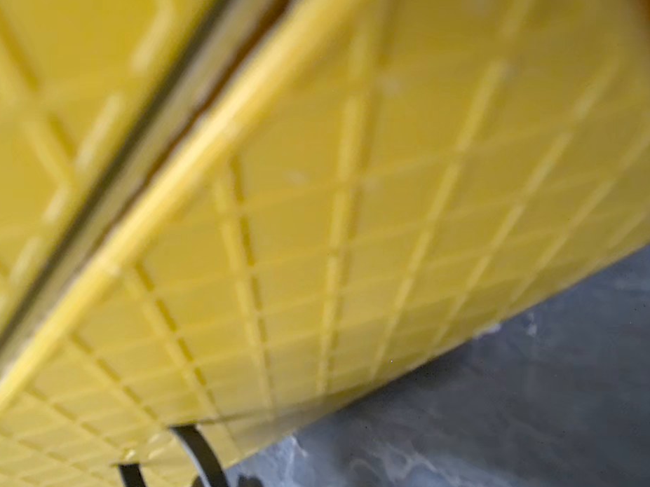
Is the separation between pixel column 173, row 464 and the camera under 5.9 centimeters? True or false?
false
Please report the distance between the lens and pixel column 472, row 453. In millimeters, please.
91
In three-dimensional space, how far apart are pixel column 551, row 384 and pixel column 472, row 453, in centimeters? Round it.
2
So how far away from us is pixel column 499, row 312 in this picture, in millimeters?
85
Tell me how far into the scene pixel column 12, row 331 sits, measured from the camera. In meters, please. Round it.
0.05
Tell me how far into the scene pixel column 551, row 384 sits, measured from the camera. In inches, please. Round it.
3
